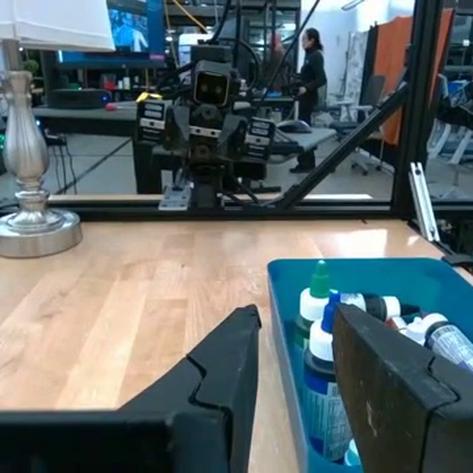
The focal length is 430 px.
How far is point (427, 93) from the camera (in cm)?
71.5
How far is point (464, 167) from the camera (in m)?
4.19
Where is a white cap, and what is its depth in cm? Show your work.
Position in the image: (319, 337)
Opposite edges: (319, 319), (321, 359)
Span in the image = sqrt((321 - 319)^2 + (359 - 319)^2) = 40 px
Actual span ≈ 2.4 cm
Distance from the camera = focal length * actual span / span in the image = 430 * 2.4 / 40 = 25.8 cm
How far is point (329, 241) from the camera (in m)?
0.68
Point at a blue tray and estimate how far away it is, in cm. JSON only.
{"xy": [419, 280], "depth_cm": 45.7}
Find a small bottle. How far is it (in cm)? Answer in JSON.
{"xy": [329, 427], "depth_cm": 27.1}
